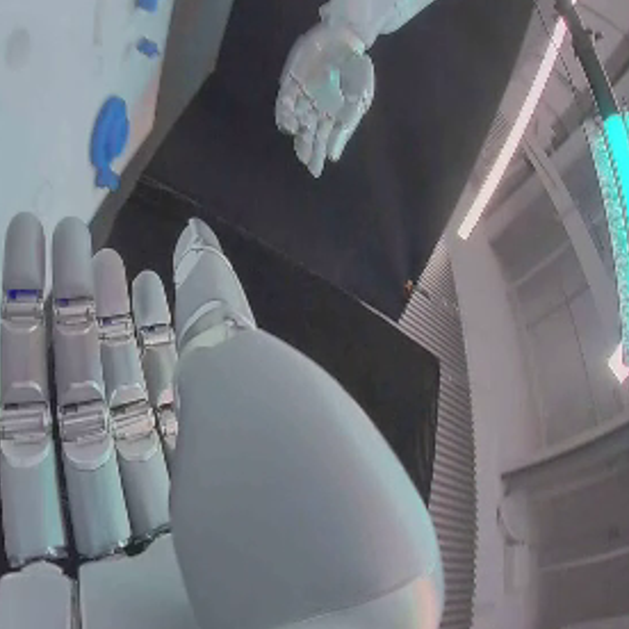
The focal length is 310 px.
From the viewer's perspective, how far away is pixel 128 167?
358 millimetres

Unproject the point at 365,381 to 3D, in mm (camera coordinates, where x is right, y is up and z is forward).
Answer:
(190, -193, 1124)

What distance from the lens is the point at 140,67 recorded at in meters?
0.267

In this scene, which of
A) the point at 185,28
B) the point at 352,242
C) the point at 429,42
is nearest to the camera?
the point at 185,28

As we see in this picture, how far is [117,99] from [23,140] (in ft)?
0.424

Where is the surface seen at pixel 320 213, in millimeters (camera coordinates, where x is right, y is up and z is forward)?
(26, 290, 1096)

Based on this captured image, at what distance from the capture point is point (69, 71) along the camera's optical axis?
5.74 inches

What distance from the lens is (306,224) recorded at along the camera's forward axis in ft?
3.635

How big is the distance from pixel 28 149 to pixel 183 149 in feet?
2.761

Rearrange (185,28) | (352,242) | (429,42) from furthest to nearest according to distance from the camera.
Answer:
(352,242)
(429,42)
(185,28)

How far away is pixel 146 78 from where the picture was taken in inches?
11.87

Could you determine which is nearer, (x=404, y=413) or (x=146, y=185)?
(x=146, y=185)

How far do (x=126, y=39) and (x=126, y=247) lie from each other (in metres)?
0.669

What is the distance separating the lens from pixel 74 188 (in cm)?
21.8

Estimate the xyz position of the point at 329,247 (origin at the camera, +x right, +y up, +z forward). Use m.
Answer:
(0.059, 0.205, 1.181)

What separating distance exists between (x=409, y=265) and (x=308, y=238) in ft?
1.497

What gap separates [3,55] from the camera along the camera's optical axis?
0.081 metres

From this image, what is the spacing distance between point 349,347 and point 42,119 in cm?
106.2

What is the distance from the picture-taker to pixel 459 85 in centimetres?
93.3

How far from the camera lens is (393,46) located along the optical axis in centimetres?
84.2

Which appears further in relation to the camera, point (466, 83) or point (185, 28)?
point (466, 83)

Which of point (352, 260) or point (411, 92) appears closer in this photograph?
point (411, 92)

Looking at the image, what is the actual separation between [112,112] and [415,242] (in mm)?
1185
